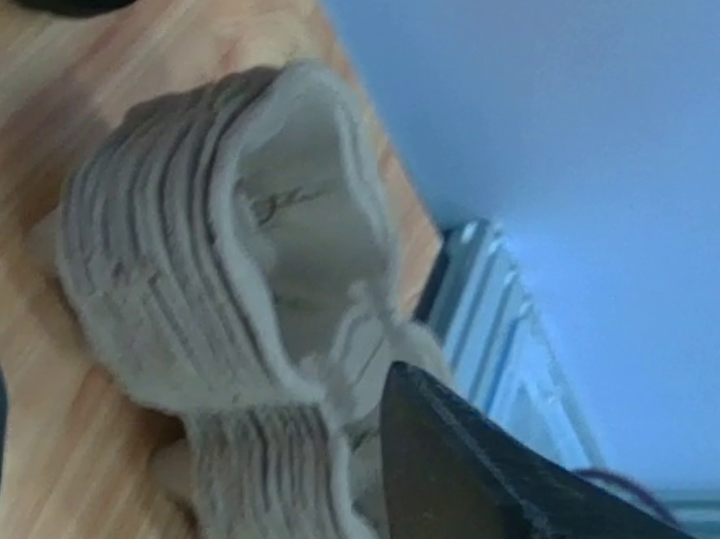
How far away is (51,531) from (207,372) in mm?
93

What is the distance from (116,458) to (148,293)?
106mm

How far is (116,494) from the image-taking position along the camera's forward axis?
15.98 inches

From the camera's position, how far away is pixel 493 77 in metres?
0.665

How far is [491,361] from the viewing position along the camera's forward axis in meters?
0.716

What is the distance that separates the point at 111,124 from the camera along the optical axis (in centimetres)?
43.1

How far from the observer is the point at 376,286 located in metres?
0.405

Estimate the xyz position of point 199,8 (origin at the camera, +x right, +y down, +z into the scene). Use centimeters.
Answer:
(-7.7, -12.3, 49.3)

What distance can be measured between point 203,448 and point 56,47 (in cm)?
16.9

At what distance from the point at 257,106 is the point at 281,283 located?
89mm

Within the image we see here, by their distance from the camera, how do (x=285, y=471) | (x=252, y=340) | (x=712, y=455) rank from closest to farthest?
1. (x=252, y=340)
2. (x=285, y=471)
3. (x=712, y=455)

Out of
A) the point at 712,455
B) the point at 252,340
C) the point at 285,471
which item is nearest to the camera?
the point at 252,340

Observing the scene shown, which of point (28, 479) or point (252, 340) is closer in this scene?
point (252, 340)

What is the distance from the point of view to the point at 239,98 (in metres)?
0.339

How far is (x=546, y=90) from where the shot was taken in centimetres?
66.4

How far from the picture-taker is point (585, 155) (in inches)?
27.21

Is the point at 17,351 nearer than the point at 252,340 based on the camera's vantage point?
No

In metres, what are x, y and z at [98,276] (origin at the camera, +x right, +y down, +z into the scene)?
(-0.086, 0.002, 0.336)

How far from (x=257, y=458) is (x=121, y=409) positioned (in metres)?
0.074

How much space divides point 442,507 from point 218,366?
0.235m

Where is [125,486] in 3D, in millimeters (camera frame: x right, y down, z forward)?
(-94, 86, 412)

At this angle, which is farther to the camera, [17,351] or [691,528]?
[691,528]

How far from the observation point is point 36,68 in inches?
15.60
